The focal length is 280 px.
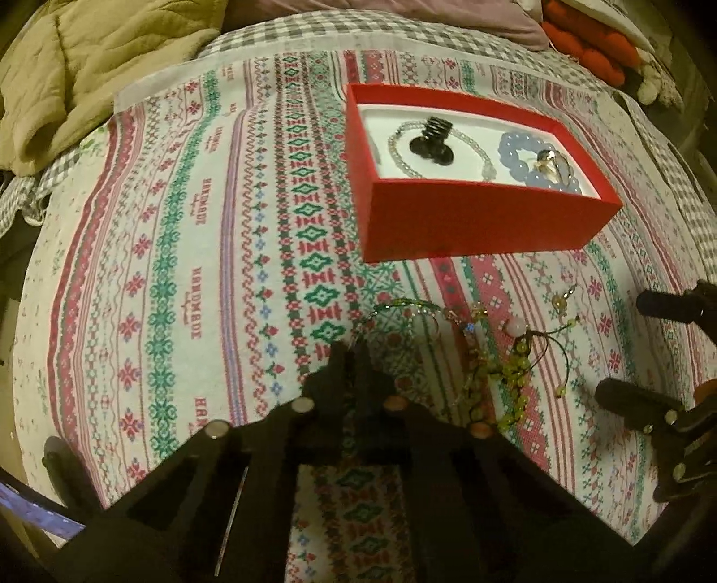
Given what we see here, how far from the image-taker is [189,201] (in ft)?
0.518

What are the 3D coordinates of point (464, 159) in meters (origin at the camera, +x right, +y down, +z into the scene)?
(0.067, -0.071, 0.137)

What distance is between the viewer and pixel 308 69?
0.763 ft

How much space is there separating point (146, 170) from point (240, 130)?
0.100 metres

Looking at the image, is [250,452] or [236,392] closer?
[250,452]

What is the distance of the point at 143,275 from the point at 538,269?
0.819 feet

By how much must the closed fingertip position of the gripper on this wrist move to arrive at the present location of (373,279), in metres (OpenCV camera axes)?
(0.014, -0.036, 0.008)

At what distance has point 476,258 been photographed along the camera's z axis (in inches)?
5.86

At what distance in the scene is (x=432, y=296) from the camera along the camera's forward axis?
0.137 meters

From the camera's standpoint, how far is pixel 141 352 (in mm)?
117

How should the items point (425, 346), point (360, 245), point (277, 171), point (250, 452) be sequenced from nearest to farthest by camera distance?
point (250, 452) → point (425, 346) → point (360, 245) → point (277, 171)

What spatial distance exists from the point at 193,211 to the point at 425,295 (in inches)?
5.89

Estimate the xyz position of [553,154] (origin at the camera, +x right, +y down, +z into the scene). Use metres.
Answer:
(0.133, -0.083, 0.126)

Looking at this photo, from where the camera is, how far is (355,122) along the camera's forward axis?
120mm

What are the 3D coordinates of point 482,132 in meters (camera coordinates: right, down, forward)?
(0.091, -0.101, 0.149)

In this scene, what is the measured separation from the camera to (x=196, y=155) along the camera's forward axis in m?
0.179

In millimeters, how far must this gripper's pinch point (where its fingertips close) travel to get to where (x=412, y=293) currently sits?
45

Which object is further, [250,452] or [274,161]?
[274,161]

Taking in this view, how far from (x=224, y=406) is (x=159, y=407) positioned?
0.039 meters

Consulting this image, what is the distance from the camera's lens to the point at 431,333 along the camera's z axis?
0.128 metres

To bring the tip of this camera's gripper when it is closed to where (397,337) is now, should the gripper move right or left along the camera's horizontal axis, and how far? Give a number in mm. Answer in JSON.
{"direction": "right", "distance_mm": 24}

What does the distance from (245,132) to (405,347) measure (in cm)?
19.5

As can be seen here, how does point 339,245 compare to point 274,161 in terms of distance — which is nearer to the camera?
point 339,245

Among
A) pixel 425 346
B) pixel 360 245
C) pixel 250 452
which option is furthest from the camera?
pixel 360 245

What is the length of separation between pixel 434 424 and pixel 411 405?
1.0 cm

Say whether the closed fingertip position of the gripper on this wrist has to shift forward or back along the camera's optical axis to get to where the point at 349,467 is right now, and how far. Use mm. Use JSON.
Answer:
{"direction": "back", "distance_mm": 31}

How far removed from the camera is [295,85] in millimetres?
241
